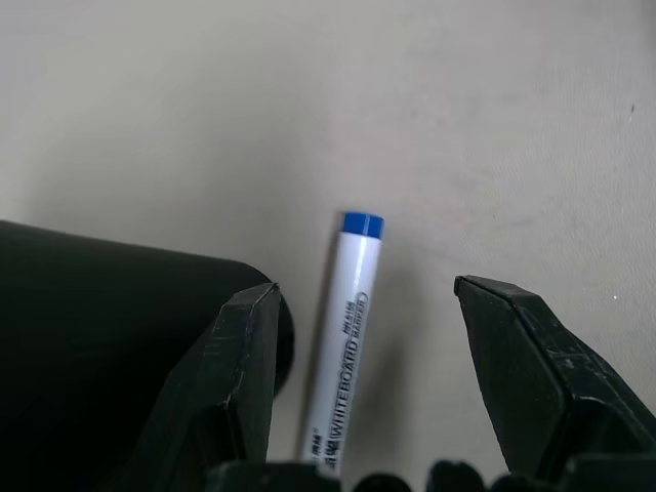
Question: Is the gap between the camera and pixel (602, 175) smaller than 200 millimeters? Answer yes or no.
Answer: Yes.

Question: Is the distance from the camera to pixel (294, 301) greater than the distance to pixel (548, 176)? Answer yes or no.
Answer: Yes.

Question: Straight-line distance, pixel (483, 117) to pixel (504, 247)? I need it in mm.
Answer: 41 millimeters.

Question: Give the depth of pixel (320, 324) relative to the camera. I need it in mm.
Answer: 139 millimeters.

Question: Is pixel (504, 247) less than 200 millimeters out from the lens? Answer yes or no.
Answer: Yes.

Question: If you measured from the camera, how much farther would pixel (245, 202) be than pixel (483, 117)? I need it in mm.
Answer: 24 millimeters.

